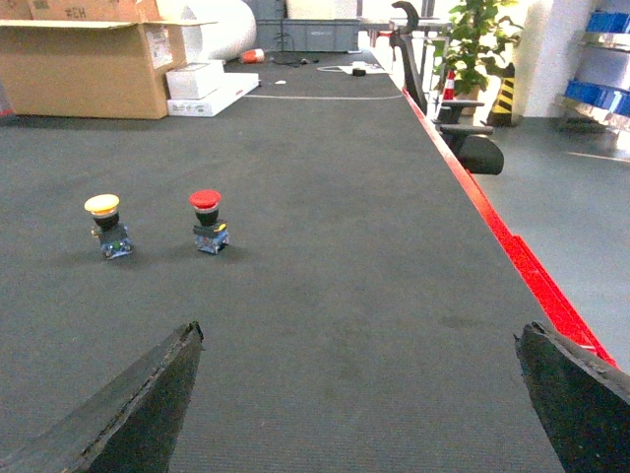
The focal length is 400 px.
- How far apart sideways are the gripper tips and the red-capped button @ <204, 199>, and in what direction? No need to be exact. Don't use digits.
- One hundred sixty-three millimetres left
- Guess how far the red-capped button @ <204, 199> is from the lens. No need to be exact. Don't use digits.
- Four hundred ninety-eight millimetres
